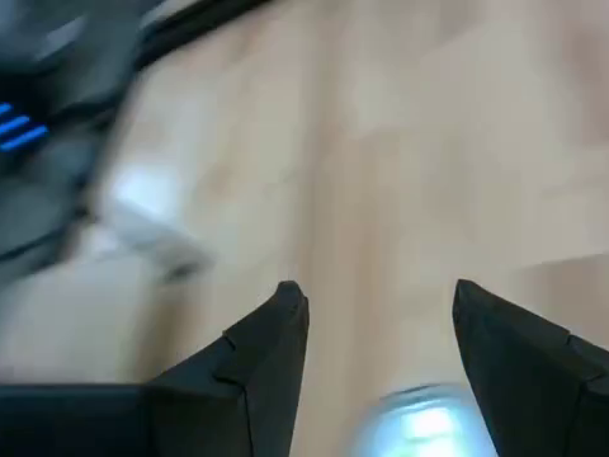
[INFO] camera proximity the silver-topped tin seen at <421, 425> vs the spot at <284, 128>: The silver-topped tin seen at <421, 425>
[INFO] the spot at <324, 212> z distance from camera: 33.7 centimetres
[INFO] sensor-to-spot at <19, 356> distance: 40.7 centimetres
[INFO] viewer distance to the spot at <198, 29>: 64.7 centimetres
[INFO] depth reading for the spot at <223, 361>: 6.6 centimetres
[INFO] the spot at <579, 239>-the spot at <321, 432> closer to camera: The spot at <579, 239>
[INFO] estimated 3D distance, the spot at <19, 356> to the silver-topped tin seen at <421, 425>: 37.9 centimetres
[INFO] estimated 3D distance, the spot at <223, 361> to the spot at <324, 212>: 27.5 centimetres
